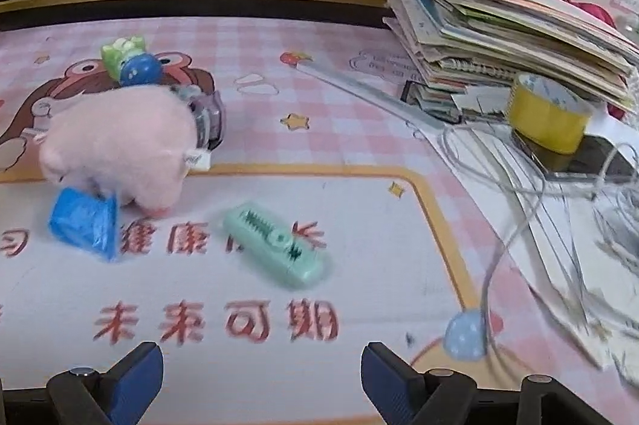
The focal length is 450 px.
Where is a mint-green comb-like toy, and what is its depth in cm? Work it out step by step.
Pixel: (276, 247)
Edges: (259, 265), (288, 227)
Apparent size = sqrt((288 - 259)**2 + (265 - 227)**2) = 48 px
Real size ~ 2.9 cm
Distance = focal length * real size / apparent size = 450 * 2.9 / 48 = 27.2 cm
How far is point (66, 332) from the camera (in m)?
0.239
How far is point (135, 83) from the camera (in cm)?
39.5
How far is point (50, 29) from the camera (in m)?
0.558
